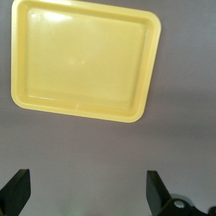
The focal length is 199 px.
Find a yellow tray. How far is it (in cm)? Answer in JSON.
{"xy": [84, 56], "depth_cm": 48.9}
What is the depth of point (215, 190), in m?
0.598
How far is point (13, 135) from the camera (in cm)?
55.5
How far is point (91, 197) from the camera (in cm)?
61.3
